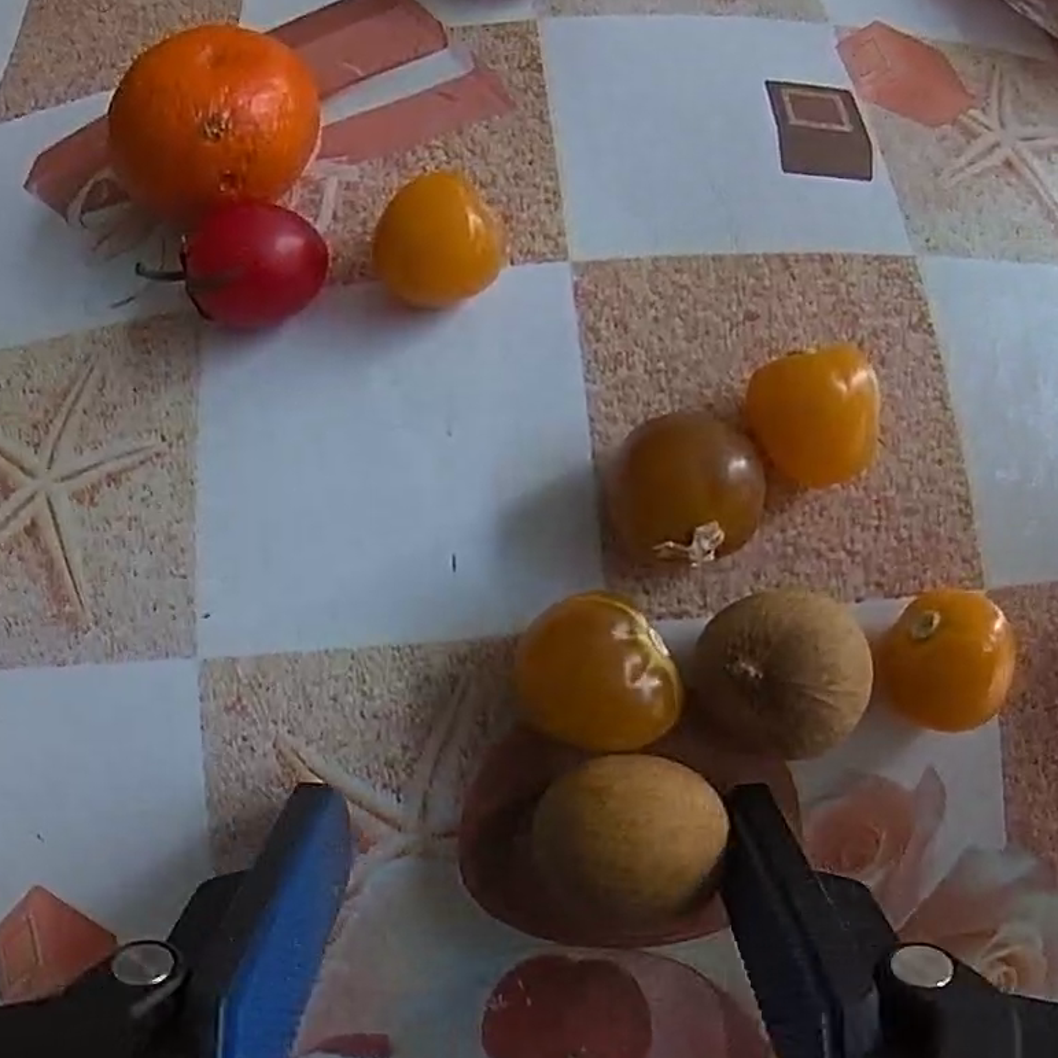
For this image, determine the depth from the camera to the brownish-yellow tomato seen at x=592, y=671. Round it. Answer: Along the camera's viewing axis, the brownish-yellow tomato seen at x=592, y=671 is 0.11 metres out.
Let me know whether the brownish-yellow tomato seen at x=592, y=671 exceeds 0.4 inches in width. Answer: Yes.
